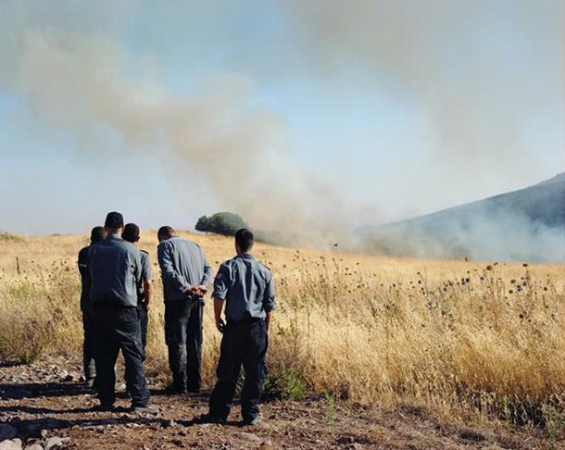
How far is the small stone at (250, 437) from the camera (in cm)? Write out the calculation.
Edges: (239, 434), (261, 440)
True size ≈ 18.9 cm
Size in the image = sqrt((261 - 239)^2 + (440 - 434)^2) = 23 px
Focal length ≈ 600 px
Distance = focal length * true size / size in the image = 600 * 18.9 / 23 = 493.0 cm
